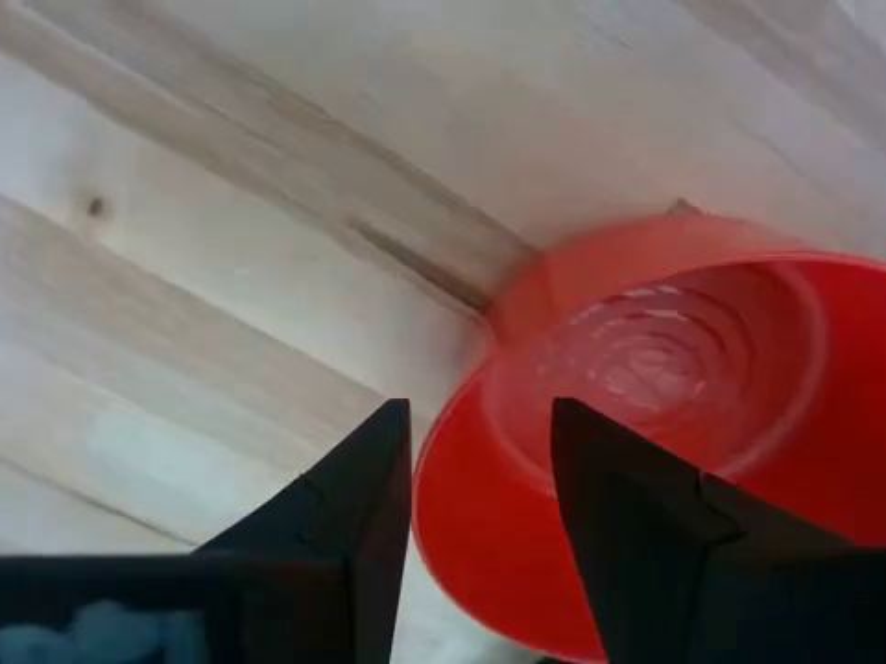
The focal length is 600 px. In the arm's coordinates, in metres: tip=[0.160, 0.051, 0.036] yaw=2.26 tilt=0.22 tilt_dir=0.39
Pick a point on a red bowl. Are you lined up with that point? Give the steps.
Red bowl: at (718, 434)
Spot straight below the gripper: (495, 318)
Offset right in the image ≈ 0.064 m
Offset up in the image ≈ -0.040 m
Image right, in the arm's axes = (cos(yaw), sin(yaw)) = (cos(2.26), sin(2.26)) = (-0.636, 0.772)
Image up, in the arm's axes = (-sin(yaw), cos(yaw)) = (-0.772, -0.636)
Move = offset right · image right + offset up · image up = 0.064 · (-0.636, 0.772) + (-0.040) · (-0.772, -0.636) = (-0.010, 0.075) m
New position = tip + move = (0.160, 0.051) + (-0.010, 0.075) = (0.150, 0.126) m
Length of the move = √((-0.010)² + 0.075²) = 0.076 m
Lined up (within 0.02 m)? 0.076 ≥ 0.02, so no
